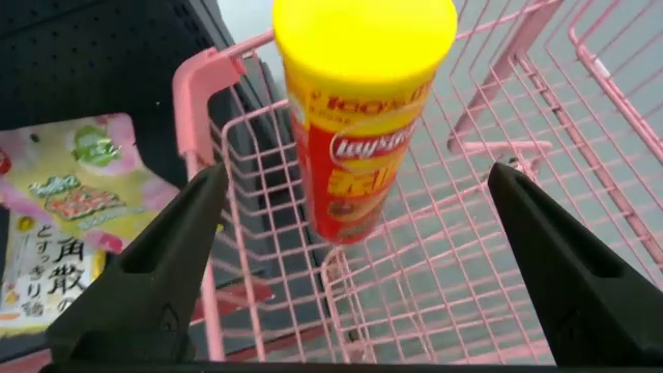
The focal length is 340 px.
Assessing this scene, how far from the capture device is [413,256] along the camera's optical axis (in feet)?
2.949

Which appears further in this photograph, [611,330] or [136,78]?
[136,78]

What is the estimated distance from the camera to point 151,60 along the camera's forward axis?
0.432m

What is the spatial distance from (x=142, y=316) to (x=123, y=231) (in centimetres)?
33.6

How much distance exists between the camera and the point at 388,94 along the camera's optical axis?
12.4 cm

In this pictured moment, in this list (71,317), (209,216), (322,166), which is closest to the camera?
(71,317)

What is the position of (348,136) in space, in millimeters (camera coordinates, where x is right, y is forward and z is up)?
(9, 148, 23)

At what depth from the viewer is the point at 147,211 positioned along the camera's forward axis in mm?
332

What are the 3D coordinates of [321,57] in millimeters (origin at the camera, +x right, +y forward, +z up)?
(-2, 118, 46)

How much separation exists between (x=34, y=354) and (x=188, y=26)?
43.0cm

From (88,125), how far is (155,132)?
0.750 ft

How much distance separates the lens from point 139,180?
29.1 cm

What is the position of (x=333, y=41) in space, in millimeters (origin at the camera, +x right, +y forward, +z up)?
(2, 120, 52)

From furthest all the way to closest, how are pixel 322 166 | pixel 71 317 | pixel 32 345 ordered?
pixel 32 345
pixel 322 166
pixel 71 317

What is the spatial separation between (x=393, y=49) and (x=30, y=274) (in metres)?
0.503

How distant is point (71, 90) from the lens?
44.0 cm

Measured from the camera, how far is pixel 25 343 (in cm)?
40.7

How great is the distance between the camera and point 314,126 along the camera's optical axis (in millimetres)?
152

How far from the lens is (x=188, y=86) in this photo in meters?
0.239

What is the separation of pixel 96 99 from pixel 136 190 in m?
0.248

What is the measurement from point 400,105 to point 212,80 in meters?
0.174

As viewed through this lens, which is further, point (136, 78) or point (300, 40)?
point (136, 78)

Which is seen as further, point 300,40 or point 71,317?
point 300,40
